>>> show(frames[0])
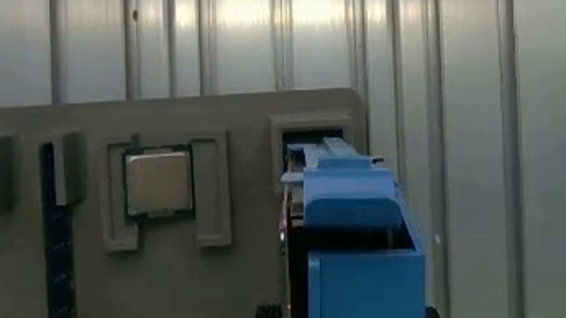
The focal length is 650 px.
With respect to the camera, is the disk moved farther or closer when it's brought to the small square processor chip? Farther.
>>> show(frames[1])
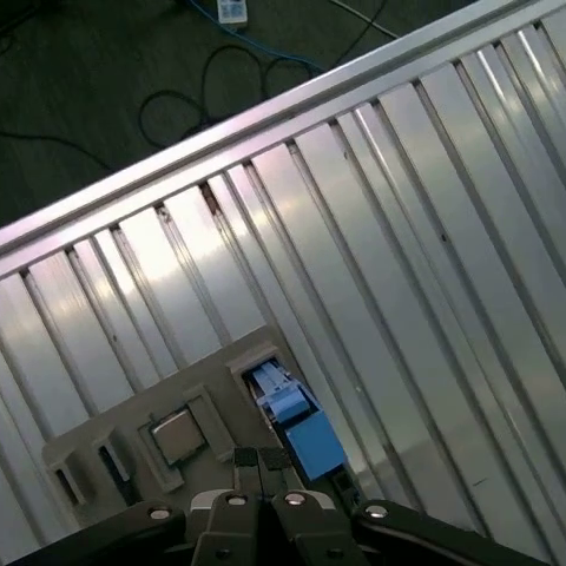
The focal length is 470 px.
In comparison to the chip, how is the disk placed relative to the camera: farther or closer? Closer.
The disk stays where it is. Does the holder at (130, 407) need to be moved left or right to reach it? Right.
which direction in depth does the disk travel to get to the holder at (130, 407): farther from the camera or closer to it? Farther.
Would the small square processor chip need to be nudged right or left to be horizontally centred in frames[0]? Right.
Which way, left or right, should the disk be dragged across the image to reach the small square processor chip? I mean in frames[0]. Left.
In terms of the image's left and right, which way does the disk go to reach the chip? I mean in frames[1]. Left.
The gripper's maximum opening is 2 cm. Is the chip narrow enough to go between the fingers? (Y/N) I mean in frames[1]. N.
